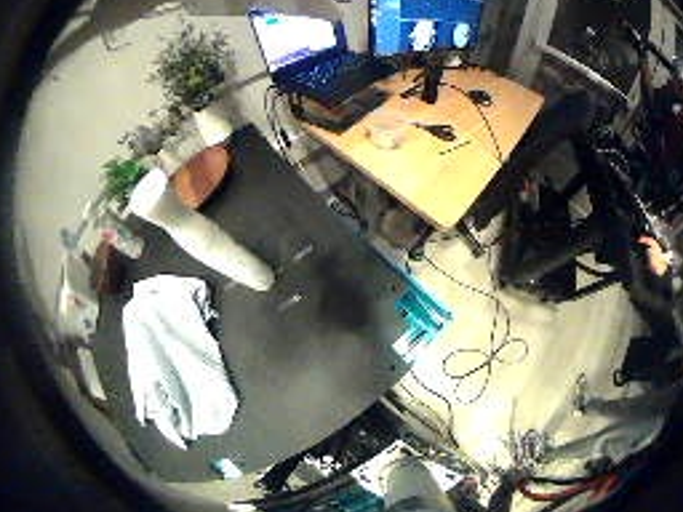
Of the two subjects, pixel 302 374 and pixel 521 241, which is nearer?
pixel 302 374

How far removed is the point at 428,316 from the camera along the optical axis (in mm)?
344

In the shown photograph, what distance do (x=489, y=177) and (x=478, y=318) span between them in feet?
2.96

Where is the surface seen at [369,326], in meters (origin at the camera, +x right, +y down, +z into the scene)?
(0.043, 0.119, 0.334)

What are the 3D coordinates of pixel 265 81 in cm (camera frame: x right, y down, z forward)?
(-33.8, -65.2, 58.3)

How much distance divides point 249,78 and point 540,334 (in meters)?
1.97

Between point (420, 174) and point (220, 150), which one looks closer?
point (420, 174)

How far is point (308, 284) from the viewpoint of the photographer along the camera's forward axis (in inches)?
14.92

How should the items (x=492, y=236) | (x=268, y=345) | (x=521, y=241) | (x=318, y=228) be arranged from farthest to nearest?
(x=492, y=236), (x=521, y=241), (x=318, y=228), (x=268, y=345)

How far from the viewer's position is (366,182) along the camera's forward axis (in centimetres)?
72.1

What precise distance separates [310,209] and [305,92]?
341 mm

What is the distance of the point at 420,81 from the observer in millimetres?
656

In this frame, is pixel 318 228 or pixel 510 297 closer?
pixel 318 228

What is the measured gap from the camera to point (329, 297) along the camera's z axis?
0.36 meters

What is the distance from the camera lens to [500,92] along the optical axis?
0.58 m

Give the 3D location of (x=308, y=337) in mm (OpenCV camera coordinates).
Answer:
(-59, 140, 344)

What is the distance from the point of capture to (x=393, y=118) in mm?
469

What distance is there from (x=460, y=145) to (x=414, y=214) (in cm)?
79.8

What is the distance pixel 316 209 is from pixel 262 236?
0.13 meters

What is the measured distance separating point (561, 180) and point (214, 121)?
2143 mm

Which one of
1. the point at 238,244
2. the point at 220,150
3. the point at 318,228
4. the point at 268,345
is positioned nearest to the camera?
the point at 238,244

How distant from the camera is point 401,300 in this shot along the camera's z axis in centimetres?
35.0

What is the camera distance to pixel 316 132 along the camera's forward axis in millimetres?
577
